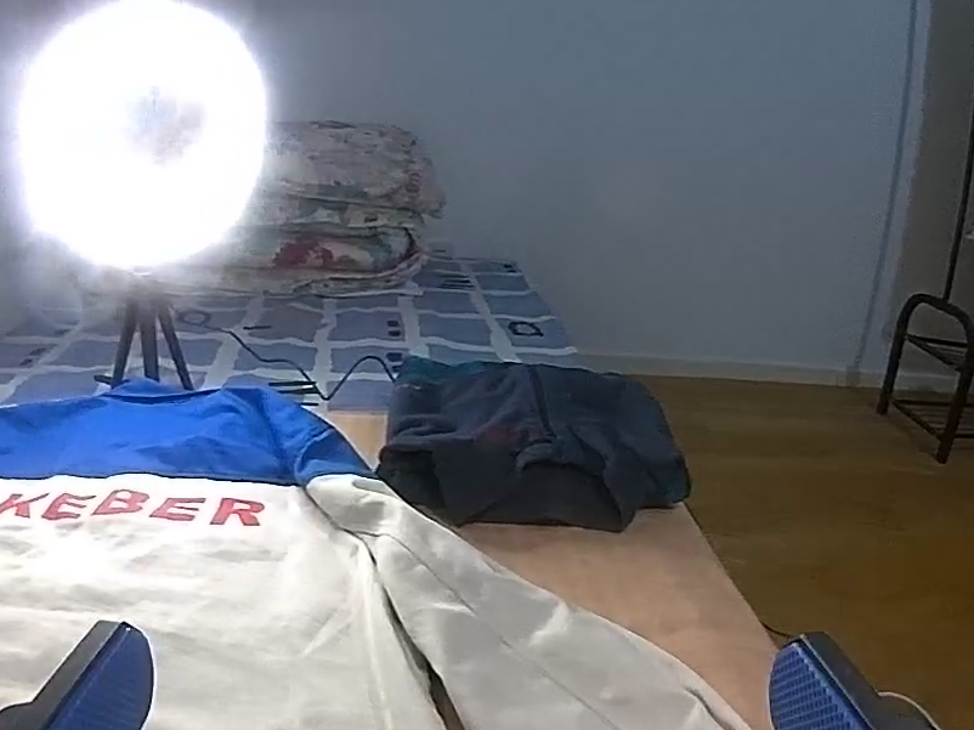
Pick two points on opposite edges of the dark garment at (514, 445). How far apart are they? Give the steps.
Actual size: about 30.7 cm
Opposite edges: (387, 439), (683, 455)
Size in the image = sqrt((683 - 387)^2 + (455 - 439)^2) = 296 px
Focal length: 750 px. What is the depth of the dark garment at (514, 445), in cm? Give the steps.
Depth = focal length * actual size / size in the image = 750 * 30.7 / 296 = 77.8 cm
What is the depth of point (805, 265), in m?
2.287
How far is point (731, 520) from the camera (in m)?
1.565
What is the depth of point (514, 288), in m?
1.730
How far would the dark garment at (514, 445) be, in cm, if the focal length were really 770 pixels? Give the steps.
Depth = focal length * actual size / size in the image = 770 * 30.7 / 296 = 79.9 cm
